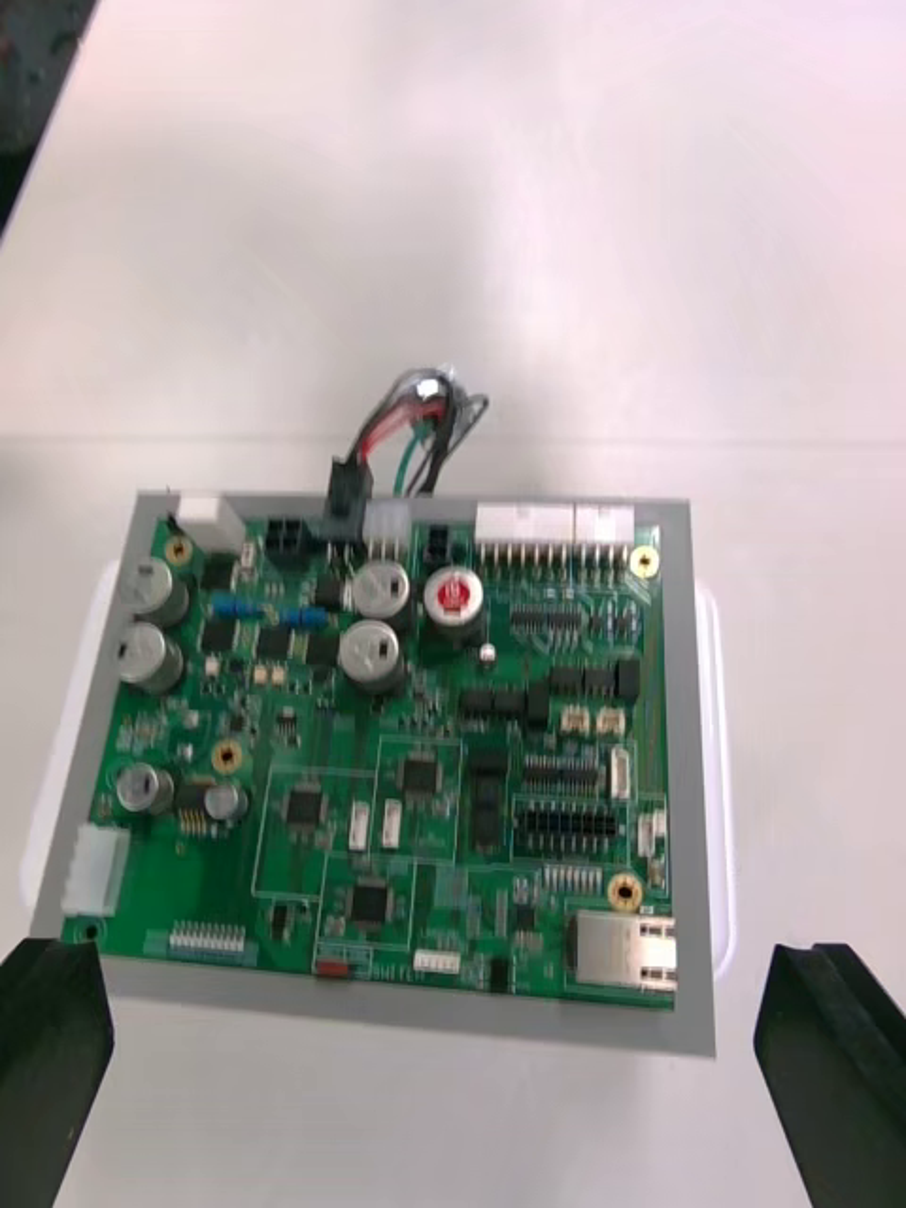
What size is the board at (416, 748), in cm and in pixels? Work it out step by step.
Physical size ≈ 17.3 cm
Endpoints: (110, 723), (667, 769)
Size in the image = √((667 - 110)² + (769 - 723)²) = 559 px
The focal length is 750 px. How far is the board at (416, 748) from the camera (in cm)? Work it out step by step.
Depth = focal length × physical size / size in the image = 750 × 17.3 / 559 = 23.2 cm
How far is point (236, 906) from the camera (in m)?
0.21
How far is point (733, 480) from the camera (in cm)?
40.2
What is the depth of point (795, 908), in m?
0.32
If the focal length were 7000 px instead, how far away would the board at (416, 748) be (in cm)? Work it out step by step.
Depth = focal length × physical size / size in the image = 7000 × 17.3 / 559 = 216.6 cm
